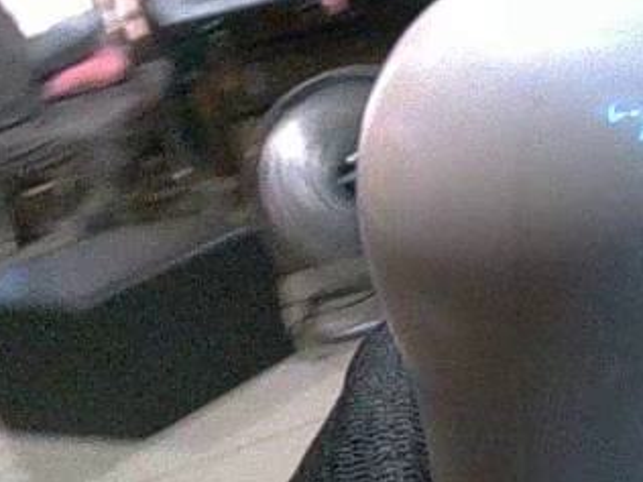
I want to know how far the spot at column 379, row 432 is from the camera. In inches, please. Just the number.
2.5
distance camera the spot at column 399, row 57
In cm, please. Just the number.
6.4
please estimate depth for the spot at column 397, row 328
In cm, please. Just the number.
5.5
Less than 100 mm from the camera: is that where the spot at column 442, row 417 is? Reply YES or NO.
YES
